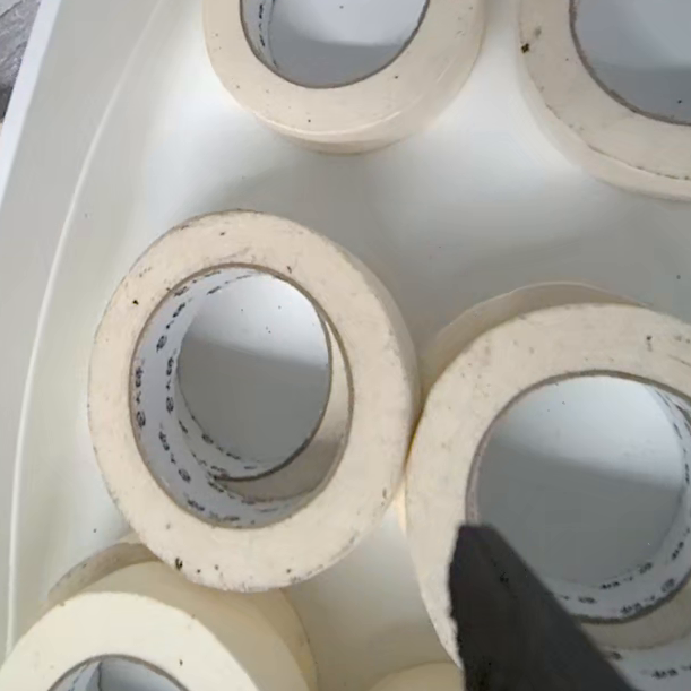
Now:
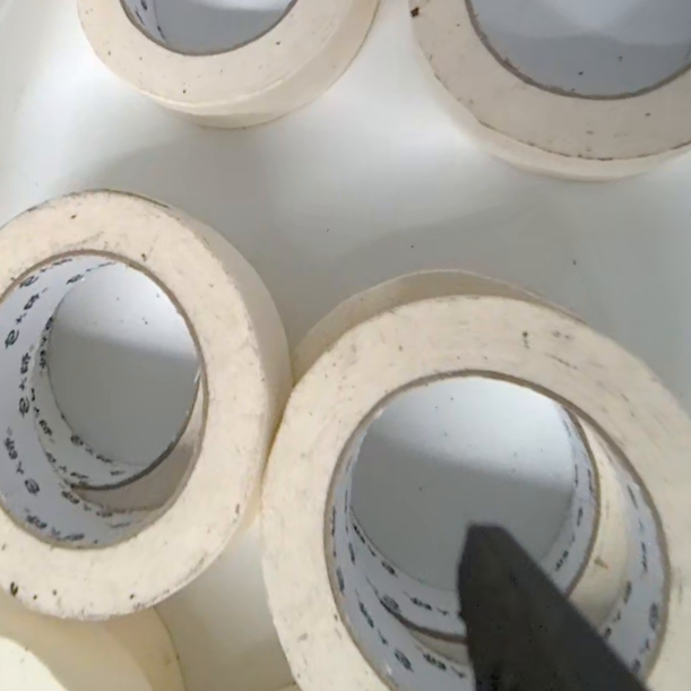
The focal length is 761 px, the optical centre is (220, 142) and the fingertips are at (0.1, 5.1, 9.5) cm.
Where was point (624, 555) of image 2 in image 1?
out of view
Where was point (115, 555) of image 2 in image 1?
[272, 534]
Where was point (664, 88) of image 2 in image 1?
out of view
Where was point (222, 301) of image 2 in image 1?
[363, 308]
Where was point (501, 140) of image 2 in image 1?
[609, 164]
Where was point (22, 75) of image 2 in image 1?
[151, 106]
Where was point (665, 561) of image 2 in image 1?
out of view
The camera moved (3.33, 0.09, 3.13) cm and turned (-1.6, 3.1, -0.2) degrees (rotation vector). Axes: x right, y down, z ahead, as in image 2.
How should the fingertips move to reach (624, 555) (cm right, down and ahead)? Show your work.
In image 1: out of view, so can't triangulate
Depth ~ 21.2 cm
Right of the camera ~ 11.3 cm
Down from the camera ~ 10.8 cm
From the fingertips = (right, down, depth) - fingertips = (11.3, 10.8, 21.2) - (0.1, 5.1, 9.5) = (11.2, 5.7, 11.7) cm
Is that point where the fingertips would close? no
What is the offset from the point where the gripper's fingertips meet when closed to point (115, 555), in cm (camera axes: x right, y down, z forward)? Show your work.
In image 1: (272, 534)
Lens distortion: small
With the camera's turn undone = (272, 534) rotated by (1.6, -3.1, 0.2) degrees = (229, 507)
Parallax in x = 229 - 115 = 114 px
Pixels from centre = 229 - 220 = 9 px
Depth = (focal length * move right - pixels from centre * move ahead) / parallax = (761 * 3.33 - 9 * 3.13) / 114 = (2534.13 - 28.17) / 114 = 2505.96 / 114 = 22.0 cm
Right of the camera ~ -3.0 cm
Down from the camera ~ 11.2 cm
From the fingertips = (right, down, depth) - fingertips = (-3.0, 11.2, 22.0) - (0.1, 5.1, 9.5) = (-3.1, 6.1, 12.5) cm
Is that point where the fingertips would close? no
